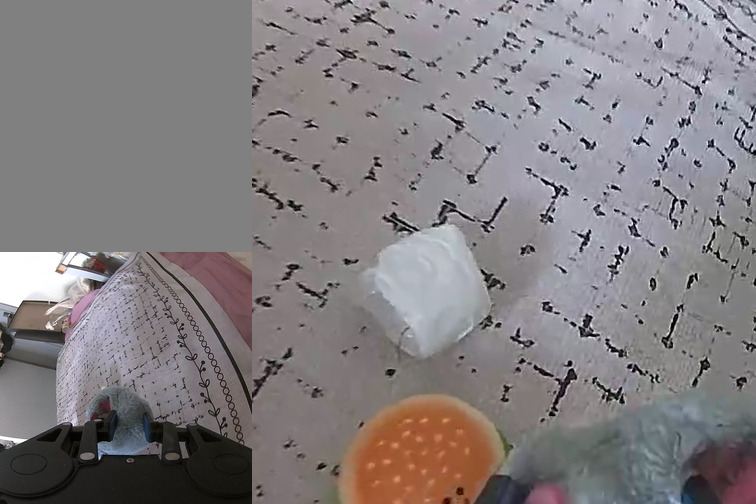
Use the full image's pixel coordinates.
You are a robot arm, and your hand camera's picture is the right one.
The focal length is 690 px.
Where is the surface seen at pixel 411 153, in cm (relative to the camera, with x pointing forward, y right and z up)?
(31.3, -4.3, 4.5)

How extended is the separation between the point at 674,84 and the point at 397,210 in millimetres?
210

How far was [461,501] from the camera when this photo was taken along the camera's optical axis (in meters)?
0.20

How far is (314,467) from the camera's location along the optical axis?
0.22m

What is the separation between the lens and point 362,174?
0.979 ft

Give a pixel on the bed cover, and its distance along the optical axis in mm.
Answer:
[423, 36], 374 mm

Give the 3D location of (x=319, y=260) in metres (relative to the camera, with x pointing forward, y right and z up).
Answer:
(0.268, -0.074, -0.002)

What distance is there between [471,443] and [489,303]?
0.06 m

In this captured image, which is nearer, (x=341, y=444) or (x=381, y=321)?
(x=341, y=444)

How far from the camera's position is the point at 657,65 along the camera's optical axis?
418 millimetres

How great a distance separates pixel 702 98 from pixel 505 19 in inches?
5.19

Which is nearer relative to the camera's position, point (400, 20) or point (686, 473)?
point (686, 473)

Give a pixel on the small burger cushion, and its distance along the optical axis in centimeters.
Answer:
[423, 462], 20.5 centimeters

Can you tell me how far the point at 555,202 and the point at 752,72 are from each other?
0.788ft

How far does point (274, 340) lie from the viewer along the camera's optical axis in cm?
24.3

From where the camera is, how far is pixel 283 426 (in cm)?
22.6

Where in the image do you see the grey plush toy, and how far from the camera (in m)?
[635,497], 0.128 m

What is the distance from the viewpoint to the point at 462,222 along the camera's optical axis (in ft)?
0.98

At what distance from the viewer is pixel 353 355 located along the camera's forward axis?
0.818ft

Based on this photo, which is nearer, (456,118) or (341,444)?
(341,444)
